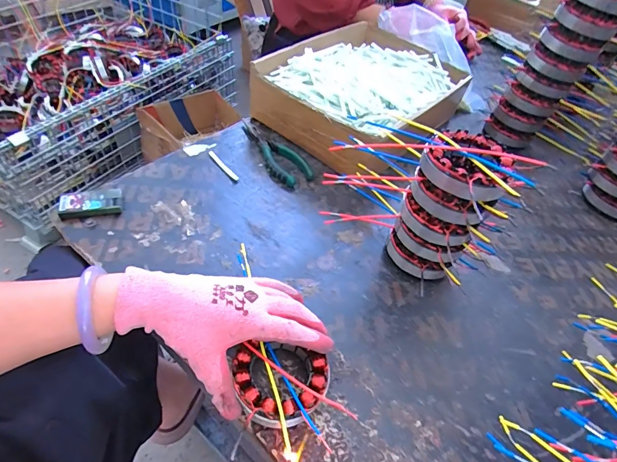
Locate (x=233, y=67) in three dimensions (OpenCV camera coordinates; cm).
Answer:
(-26.0, -56.4, 132.7)

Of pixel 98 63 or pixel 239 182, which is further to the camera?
pixel 98 63

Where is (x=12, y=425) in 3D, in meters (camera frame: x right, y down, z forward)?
(-0.223, 0.147, 0.290)

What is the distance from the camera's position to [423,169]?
0.388m

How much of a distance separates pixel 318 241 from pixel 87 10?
5.886 ft

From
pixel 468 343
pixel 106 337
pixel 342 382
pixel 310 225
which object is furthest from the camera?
pixel 310 225

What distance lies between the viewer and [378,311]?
433mm

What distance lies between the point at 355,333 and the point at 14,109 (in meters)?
1.208

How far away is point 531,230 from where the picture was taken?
564 millimetres

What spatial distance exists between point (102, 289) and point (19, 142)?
77.5 centimetres

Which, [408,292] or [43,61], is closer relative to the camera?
[408,292]

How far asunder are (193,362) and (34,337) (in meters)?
0.116

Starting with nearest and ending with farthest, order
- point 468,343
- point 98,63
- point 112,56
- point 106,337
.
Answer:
point 106,337 < point 468,343 < point 98,63 < point 112,56

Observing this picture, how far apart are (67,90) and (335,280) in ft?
3.220

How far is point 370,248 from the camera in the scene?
49.0cm

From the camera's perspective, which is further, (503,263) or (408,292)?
(503,263)

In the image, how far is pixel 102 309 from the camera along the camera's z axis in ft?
0.949

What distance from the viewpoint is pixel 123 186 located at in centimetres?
49.5

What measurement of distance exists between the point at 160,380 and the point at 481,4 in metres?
1.191

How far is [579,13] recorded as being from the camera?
21.29 inches

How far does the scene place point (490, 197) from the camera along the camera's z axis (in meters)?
0.362

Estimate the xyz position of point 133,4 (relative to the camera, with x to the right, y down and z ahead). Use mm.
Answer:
(-613, -792, 1342)

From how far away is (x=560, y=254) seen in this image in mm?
535
